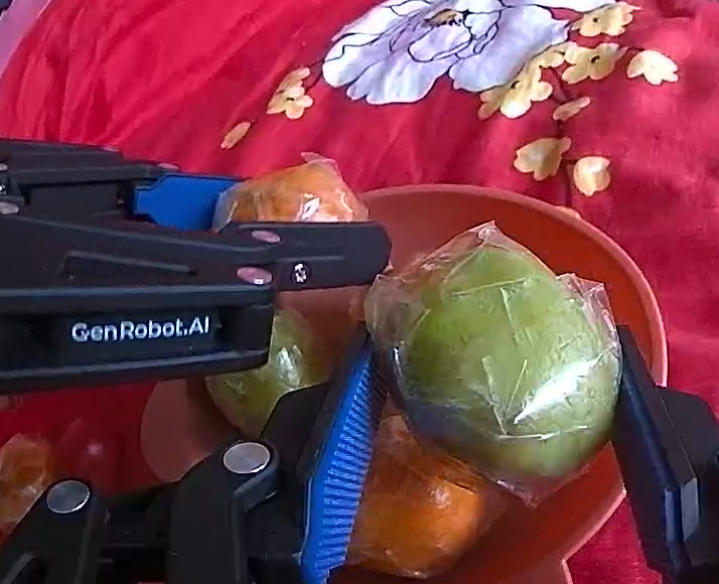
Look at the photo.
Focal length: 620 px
Which of the surface at <213, 522> and the surface at <578, 154> is at the front, depth-wise?
Answer: surface at <213, 522>
The orange bowl @ <591, 252> — depth in cm? Just the number.
Answer: 16.2
How far does the wrapped green fruit @ <500, 362> lie from the point of view of this shot in cm? Just the number.
Answer: 9.1
Tell me the distance from the viewpoint to the plastic-wrapped orange @ <294, 198>. Give it in cm. Just the number.
Answer: 18.0
the depth at the surface at <382, 93> in cm? Just the number.
Answer: 27.3
Is the surface at <513, 112> farther from the camera than the surface at <129, 106>, or is it the other way around?
Answer: surface at <129, 106>
The surface at <90, 311> or the surface at <252, 54>, farther from camera?
Answer: surface at <252, 54>
